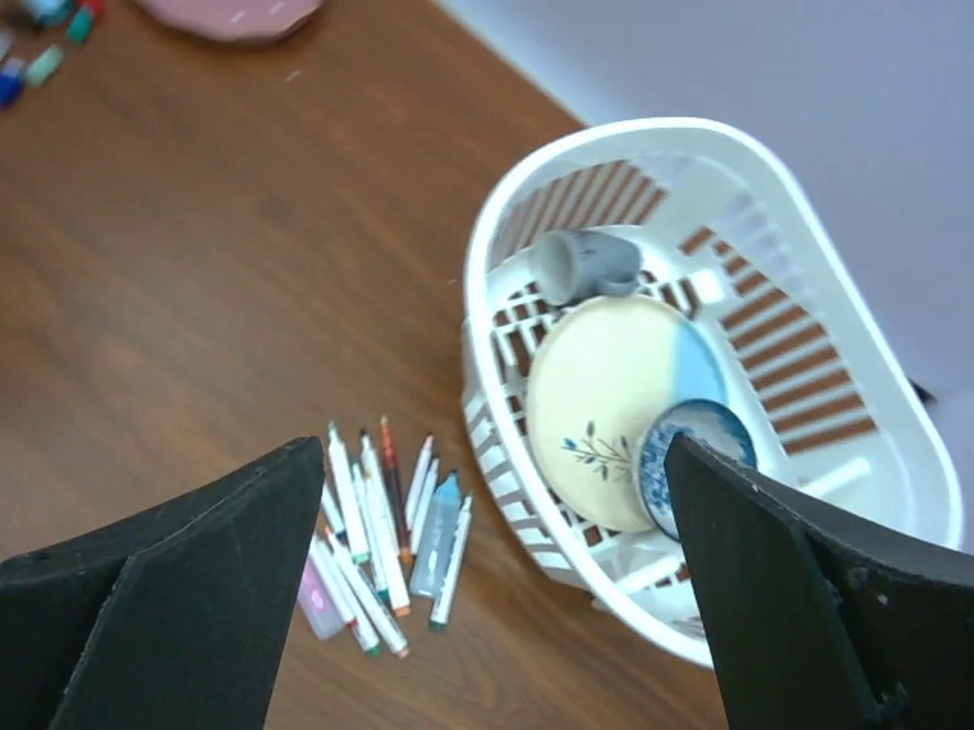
Check whether the grey ceramic mug seen at [586, 262] sits less than 100cm away from the jaw tips.
1) Yes
2) No
=> 1
The gripper must shift which way to line up with the cream plate seen at [609, 411], left or right?
1) left
2) right
=> 2
Project the fingertip-to-cream plate seen at [609, 411] vector onto the approach axis: how long is it?
1) 7.4cm
2) 13.0cm
3) 4.2cm
4) 22.7cm
=> 4
